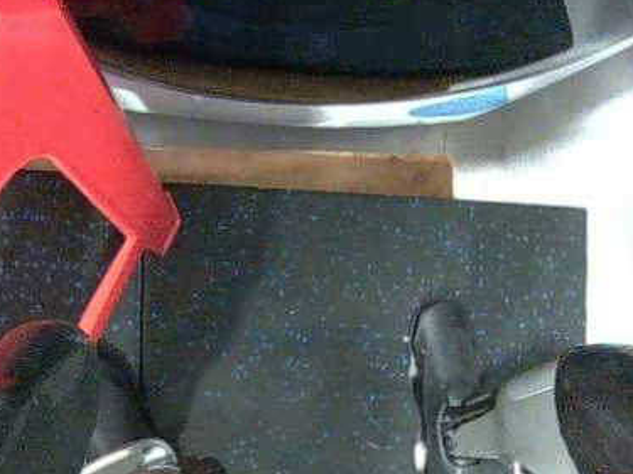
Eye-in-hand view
point (520, 277) z-depth	0.75 meters
point (221, 348) observed depth	0.66 meters
point (201, 377) z distance from camera	0.65 meters
camera-to-point (254, 215) distance	0.68 meters
distance point (188, 179) to point (422, 26)	0.28 meters
Euclidean distance point (254, 215) to point (520, 277)	0.30 meters
point (130, 323) distance from viewpoint	0.64 meters
depth of point (422, 26)	0.66 meters
